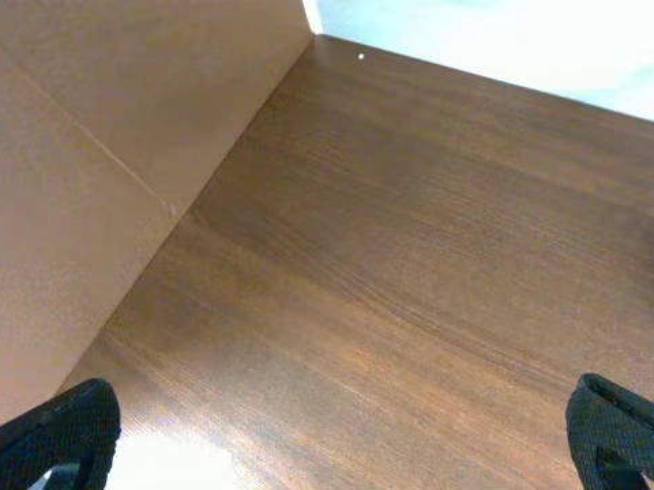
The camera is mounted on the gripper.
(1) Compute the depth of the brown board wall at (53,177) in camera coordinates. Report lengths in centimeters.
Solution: I'd estimate 52.2cm.
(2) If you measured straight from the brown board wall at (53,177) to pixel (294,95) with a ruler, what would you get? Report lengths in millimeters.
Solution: I get 403mm.
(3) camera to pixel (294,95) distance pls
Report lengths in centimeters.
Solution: That's 77.5cm.
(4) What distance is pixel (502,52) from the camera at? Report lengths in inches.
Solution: Around 25.3in.
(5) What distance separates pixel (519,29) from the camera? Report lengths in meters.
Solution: Around 0.594m.
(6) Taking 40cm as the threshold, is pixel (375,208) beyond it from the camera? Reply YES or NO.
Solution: YES.
